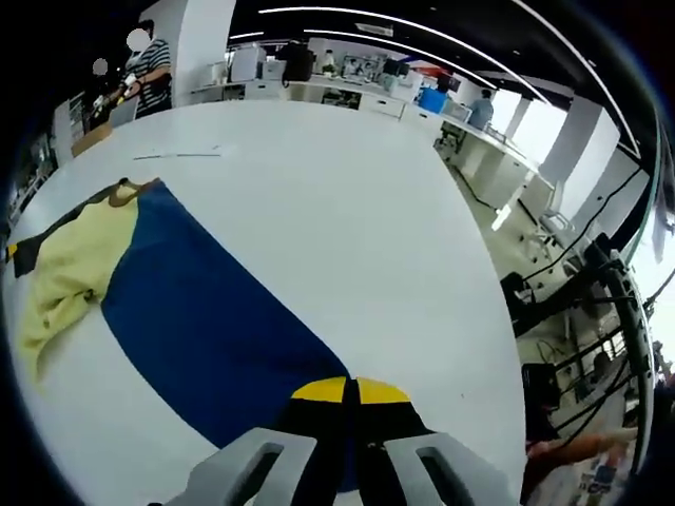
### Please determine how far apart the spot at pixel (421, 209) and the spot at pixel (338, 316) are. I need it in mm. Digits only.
211

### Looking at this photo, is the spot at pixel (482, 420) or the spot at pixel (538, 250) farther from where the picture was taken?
spot at pixel (538, 250)

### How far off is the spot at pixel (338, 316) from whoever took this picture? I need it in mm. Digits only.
168

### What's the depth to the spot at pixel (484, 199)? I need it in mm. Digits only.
2212

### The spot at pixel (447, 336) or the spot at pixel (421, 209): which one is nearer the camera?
spot at pixel (447, 336)

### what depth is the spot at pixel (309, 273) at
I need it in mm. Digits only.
191

